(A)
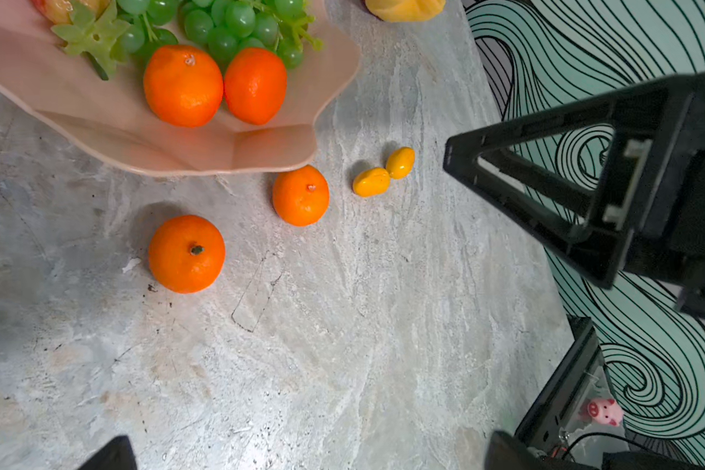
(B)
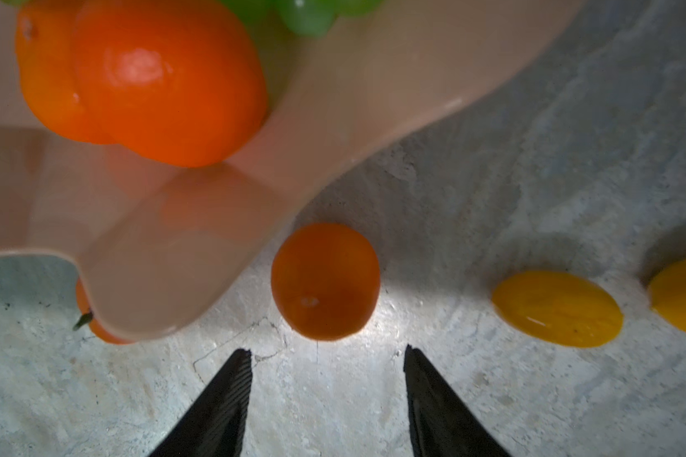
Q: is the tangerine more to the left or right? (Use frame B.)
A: Left
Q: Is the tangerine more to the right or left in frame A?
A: Left
